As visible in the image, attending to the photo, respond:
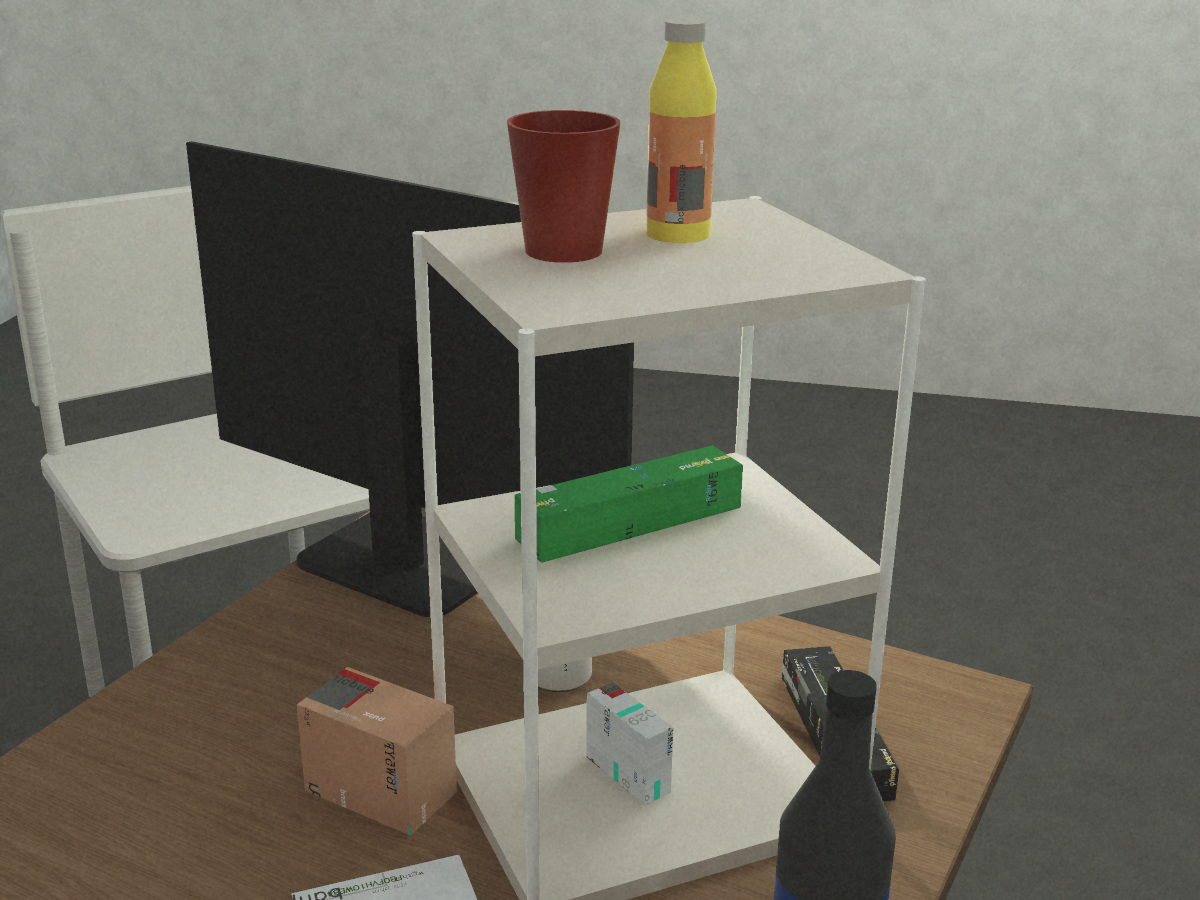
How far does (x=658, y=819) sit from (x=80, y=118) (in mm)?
3301

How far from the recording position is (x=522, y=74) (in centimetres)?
357.1

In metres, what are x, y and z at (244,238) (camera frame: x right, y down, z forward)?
(-0.400, -0.238, 1.582)

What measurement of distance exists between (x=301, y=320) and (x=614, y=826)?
699mm

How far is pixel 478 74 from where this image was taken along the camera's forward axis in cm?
359.4

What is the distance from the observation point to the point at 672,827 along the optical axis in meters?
1.183

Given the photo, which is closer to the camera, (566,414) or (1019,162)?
(566,414)

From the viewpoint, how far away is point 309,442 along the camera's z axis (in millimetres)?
1642

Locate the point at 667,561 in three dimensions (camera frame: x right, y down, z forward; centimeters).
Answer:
(5.3, 8.8, 111.0)

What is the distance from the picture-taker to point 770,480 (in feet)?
4.083

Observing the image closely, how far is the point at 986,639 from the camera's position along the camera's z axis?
261.2cm

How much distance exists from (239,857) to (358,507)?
971 millimetres

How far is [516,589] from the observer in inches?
42.07

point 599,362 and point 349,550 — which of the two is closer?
point 599,362

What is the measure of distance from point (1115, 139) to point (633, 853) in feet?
8.901

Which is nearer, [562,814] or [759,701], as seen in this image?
[562,814]

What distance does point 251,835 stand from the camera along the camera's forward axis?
1.195 meters
